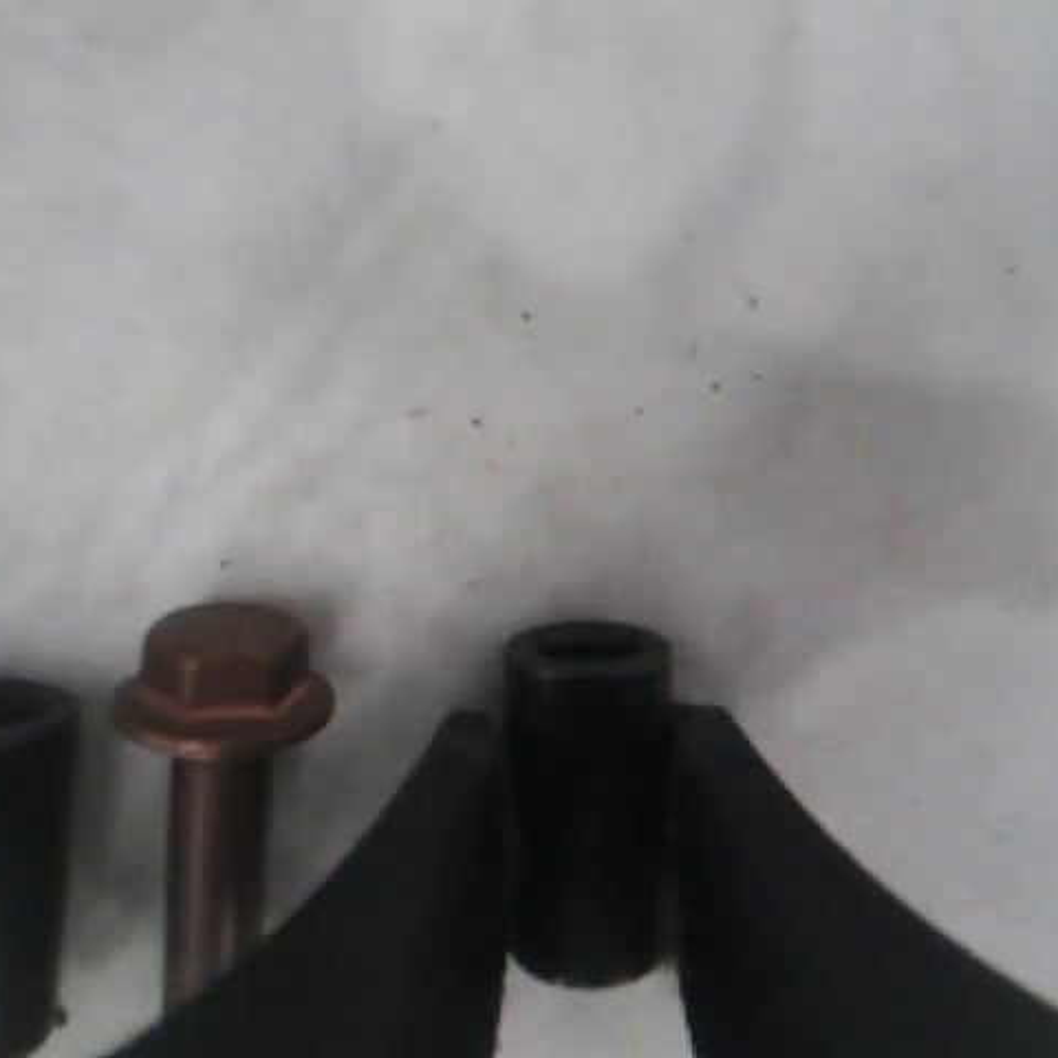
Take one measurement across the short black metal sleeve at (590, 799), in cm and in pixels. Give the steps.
Physical span ≈ 3.8 cm
Edges: (590, 620), (590, 986)
Span in the image = 986 − 620 = 366 px
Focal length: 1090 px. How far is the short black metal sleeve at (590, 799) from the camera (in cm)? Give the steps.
Distance = focal length × physical span ÷ span in the image = 1090 × 3.8 ÷ 366 = 11.3 cm
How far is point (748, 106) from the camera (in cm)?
13.5
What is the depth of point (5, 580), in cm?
12.0
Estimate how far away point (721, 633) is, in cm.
14.0
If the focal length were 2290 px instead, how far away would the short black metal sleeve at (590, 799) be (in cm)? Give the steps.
Distance = focal length × physical span ÷ span in the image = 2290 × 3.8 ÷ 366 = 23.8 cm
